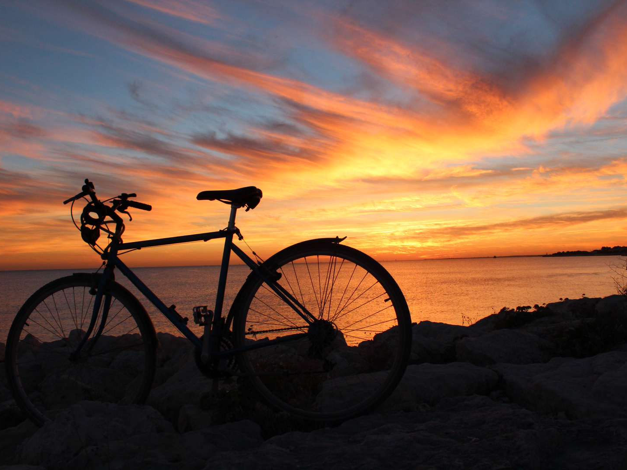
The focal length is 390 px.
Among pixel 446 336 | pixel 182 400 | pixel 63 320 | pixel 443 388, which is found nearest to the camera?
pixel 443 388

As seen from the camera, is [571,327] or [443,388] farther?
[571,327]

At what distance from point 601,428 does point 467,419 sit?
71cm

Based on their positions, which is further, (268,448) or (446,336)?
(446,336)

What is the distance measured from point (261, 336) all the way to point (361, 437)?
4.91 ft

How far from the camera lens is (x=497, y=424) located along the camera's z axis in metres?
2.29

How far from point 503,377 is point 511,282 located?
176 feet

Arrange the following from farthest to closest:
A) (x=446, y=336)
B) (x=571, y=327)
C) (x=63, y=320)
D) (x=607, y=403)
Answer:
1. (x=63, y=320)
2. (x=446, y=336)
3. (x=571, y=327)
4. (x=607, y=403)

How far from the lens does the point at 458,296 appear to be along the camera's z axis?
1344 inches

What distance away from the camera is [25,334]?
17037 mm

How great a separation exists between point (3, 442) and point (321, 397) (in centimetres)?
266

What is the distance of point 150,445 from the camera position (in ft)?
8.22

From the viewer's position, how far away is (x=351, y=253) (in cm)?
292

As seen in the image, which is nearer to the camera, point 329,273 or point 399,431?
point 399,431

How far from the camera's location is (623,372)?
3.09m

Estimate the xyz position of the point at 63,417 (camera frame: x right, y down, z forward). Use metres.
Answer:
(-1.79, 1.31, 2.80)

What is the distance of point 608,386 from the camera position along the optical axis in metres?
2.80

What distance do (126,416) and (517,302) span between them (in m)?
28.5

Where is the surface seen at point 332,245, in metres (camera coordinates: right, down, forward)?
(0.15, 0.09, 2.96)

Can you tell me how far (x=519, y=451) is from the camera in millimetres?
1895

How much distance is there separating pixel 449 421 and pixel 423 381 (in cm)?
80

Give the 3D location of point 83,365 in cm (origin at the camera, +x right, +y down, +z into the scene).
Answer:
(-205, 117, 350)

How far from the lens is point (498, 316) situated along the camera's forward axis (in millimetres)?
8656
